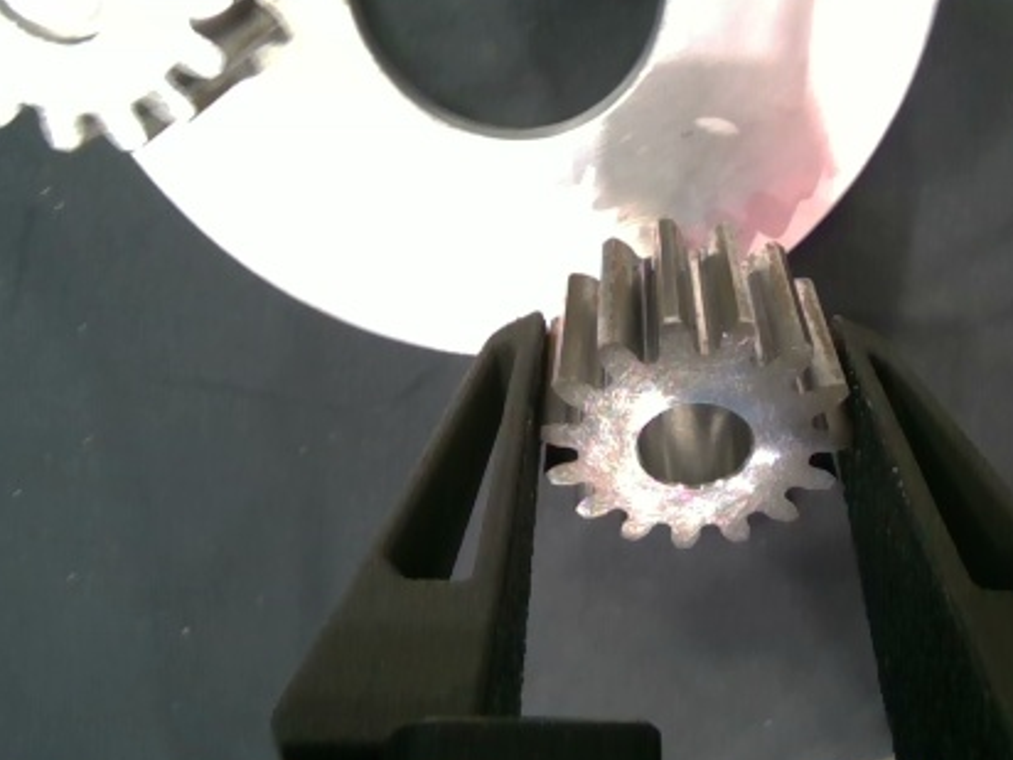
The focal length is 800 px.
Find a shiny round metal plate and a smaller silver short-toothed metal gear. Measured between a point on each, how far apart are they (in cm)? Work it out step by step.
Shiny round metal plate: pixel (424, 220), depth ≈ 14.3 cm
Smaller silver short-toothed metal gear: pixel (706, 446), depth ≈ 11.6 cm
Gap in the image plane ≈ 6.1 cm
Depth gap = 14.3 − 11.6 = 2.7 cm
Distance = √(gap in the image plane² + depth gap²) = √(6.1² + 2.7²) = 6.7 cm
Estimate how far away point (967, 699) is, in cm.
7.2
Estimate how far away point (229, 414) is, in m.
0.170
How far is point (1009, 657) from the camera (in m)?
0.070
